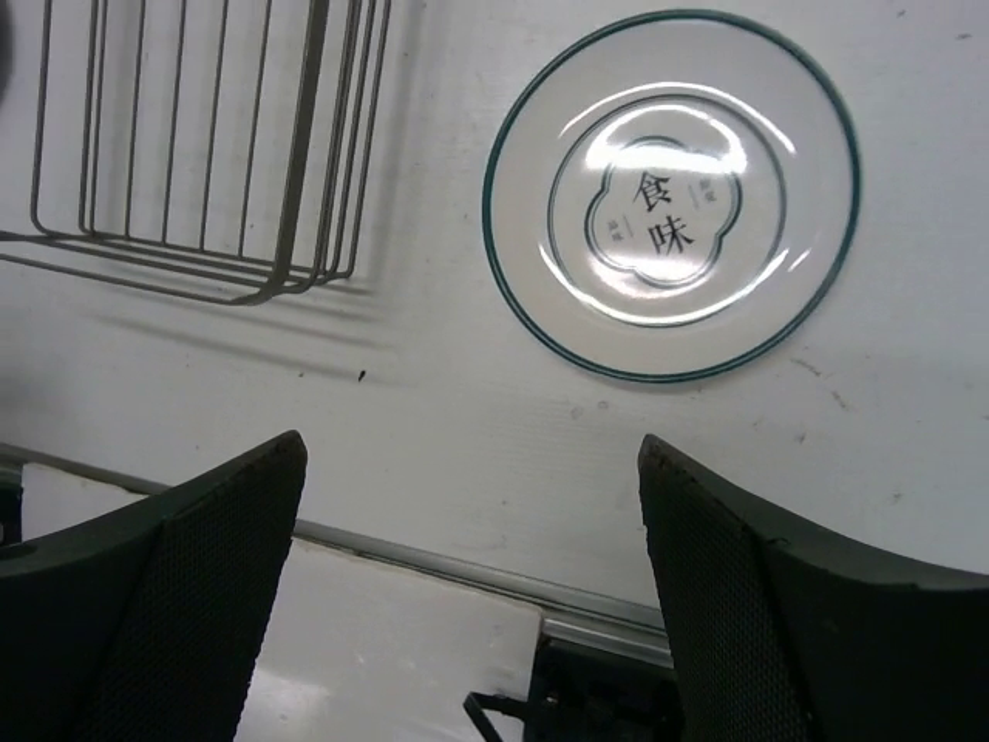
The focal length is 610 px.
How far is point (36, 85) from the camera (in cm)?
42.9
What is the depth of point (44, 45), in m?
0.423
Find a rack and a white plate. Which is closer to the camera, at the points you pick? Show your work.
Rack: at (210, 184), depth ≈ 39.2 cm
White plate: at (671, 181), depth ≈ 30.4 cm
Depths: 30.4 < 39.2
Answer: white plate
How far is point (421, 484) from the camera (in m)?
0.366
